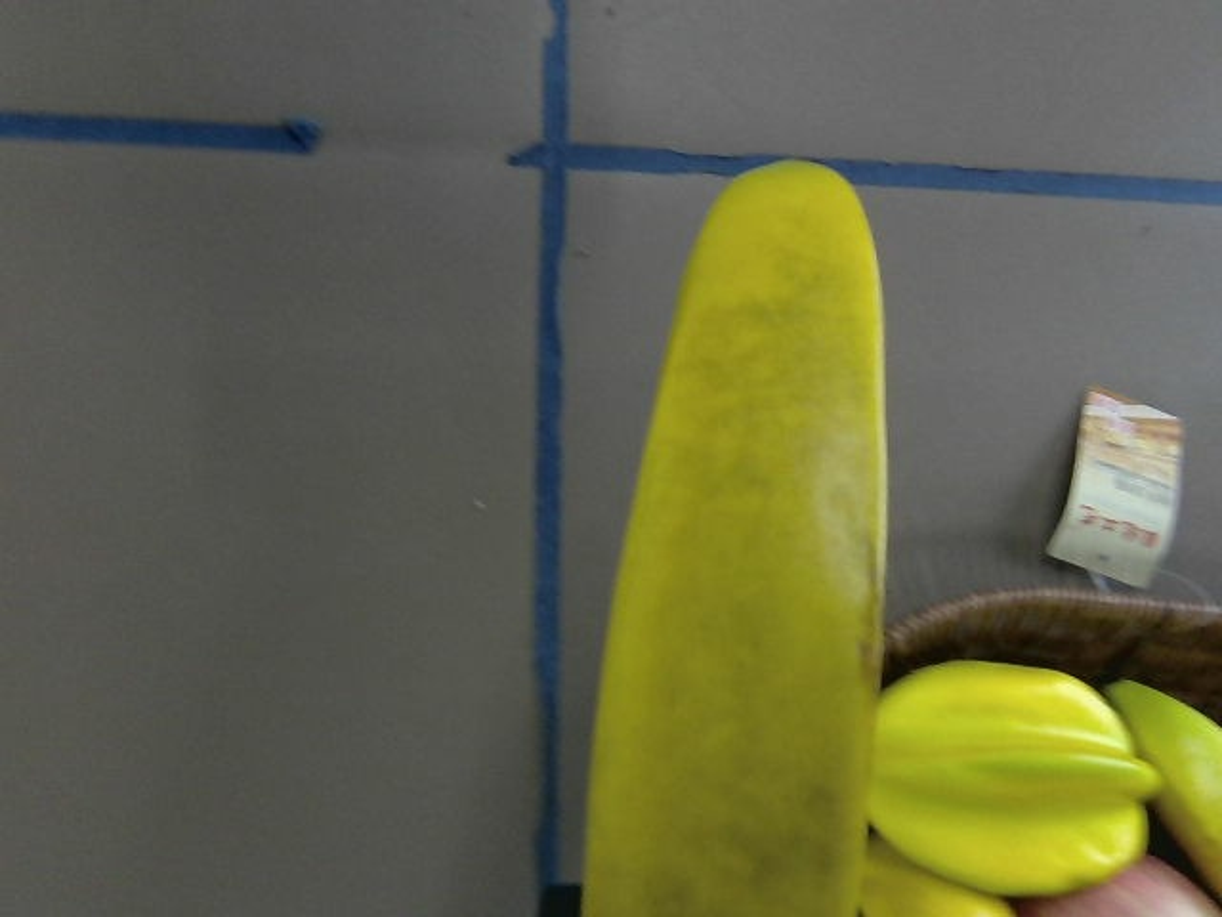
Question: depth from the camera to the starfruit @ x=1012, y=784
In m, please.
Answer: 0.272

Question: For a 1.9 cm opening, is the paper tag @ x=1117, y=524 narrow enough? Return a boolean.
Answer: false

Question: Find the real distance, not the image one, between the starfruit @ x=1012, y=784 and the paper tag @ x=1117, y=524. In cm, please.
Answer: 12.8

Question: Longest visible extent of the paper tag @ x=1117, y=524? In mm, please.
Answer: 71

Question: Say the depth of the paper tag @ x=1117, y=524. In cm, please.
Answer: 34.4

